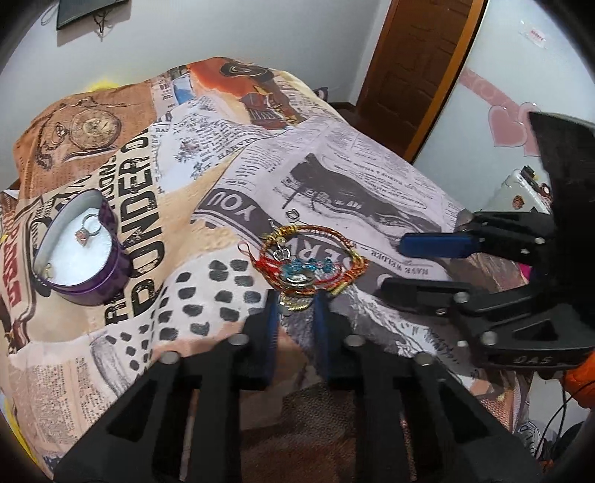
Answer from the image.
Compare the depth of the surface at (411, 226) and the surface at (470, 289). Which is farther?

The surface at (411, 226) is more distant.

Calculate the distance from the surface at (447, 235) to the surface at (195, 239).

Just about 17 cm.

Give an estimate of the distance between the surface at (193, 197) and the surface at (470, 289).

About 21 cm.

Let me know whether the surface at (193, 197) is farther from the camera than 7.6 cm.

yes

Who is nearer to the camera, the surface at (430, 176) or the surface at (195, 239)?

The surface at (195, 239) is closer.

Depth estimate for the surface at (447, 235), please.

13 cm or so.

